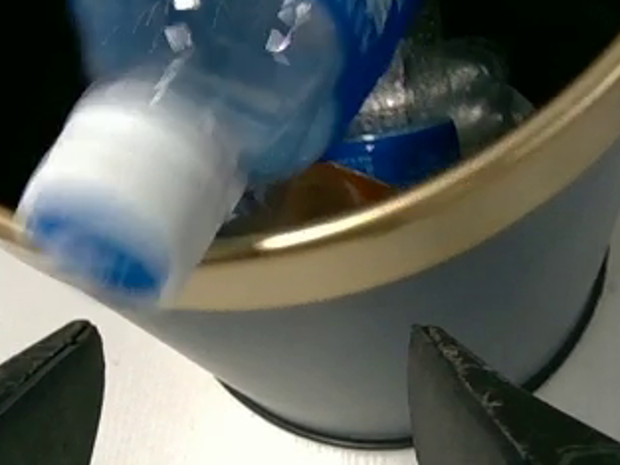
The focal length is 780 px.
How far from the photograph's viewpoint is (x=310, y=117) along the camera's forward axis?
5.66 inches

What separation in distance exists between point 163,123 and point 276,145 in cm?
2.3

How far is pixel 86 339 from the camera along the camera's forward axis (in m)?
0.14

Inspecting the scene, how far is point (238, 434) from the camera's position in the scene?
1.352 ft

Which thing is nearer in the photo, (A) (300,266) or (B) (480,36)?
(A) (300,266)

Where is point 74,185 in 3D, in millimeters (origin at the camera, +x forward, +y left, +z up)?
(122, 37, 8)

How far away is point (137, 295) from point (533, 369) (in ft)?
0.86

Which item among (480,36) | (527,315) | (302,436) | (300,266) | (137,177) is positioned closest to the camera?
(137,177)

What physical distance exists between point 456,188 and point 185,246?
0.05 metres

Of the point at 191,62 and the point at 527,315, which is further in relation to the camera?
the point at 527,315

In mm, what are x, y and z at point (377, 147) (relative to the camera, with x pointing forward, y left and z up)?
(291, -25, 31)

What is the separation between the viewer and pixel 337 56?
0.458ft

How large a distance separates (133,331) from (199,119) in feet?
1.10

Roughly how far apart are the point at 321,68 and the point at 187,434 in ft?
1.04

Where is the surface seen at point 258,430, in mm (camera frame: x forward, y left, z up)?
(411, 28, -105)

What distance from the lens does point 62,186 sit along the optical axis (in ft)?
0.40

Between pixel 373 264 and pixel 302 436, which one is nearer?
pixel 373 264

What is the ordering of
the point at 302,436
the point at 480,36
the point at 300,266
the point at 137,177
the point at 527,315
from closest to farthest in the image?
1. the point at 137,177
2. the point at 300,266
3. the point at 527,315
4. the point at 480,36
5. the point at 302,436

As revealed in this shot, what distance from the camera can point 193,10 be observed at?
133 millimetres

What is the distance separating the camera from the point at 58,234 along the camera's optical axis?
124mm

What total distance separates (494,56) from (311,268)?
0.24m

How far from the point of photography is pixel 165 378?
43.2 cm

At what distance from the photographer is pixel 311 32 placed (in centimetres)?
13.5
